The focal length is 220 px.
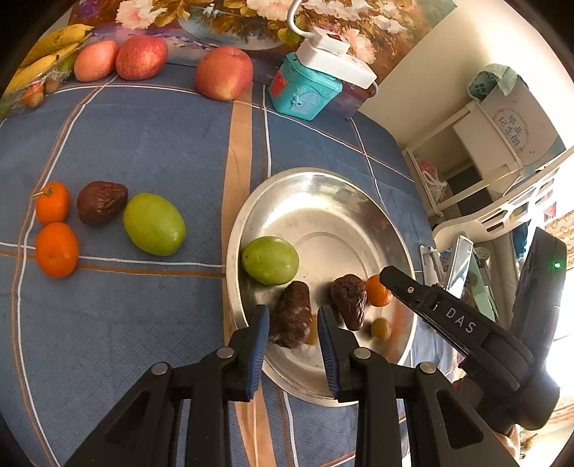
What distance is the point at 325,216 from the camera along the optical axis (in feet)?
0.80

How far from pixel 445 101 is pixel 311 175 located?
49.9 cm

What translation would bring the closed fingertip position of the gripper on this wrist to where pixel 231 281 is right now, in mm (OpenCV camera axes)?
(-38, -16, 8)

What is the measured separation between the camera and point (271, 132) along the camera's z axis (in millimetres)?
240

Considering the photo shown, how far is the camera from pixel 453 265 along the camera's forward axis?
0.908 feet

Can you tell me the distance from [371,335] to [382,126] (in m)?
0.51

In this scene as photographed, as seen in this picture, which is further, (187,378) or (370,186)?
(370,186)

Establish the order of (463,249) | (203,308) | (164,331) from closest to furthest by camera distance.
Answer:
(164,331) → (203,308) → (463,249)

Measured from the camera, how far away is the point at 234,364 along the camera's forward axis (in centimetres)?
7.3

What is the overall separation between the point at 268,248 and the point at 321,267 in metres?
0.08

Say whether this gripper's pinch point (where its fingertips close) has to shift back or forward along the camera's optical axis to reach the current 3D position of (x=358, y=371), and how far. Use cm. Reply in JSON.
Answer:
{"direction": "back", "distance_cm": 6.1}

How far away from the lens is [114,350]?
0.11m

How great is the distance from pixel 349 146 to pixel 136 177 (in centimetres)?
31.8

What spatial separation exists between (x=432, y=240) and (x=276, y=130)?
1.214 ft

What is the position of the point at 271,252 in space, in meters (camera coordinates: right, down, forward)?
(-0.013, 0.000, 0.153)

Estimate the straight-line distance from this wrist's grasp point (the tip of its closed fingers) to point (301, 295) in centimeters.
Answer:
3.7

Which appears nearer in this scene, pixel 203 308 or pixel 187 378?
pixel 187 378

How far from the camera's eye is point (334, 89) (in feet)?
0.78

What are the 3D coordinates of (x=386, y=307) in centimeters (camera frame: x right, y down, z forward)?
(11.9, 6.8, 24.7)

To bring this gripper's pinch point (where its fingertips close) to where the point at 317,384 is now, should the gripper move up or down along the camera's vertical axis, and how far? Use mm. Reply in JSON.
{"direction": "down", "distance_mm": 76}

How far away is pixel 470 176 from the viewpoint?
575 millimetres

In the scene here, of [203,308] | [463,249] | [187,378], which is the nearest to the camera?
[187,378]

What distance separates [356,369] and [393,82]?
1.761 feet

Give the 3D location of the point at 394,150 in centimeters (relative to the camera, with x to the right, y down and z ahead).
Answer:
(25.5, -24.9, 45.4)

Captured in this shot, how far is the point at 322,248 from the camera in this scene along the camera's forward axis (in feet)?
0.75

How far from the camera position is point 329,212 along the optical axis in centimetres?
24.8

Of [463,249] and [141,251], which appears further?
[463,249]
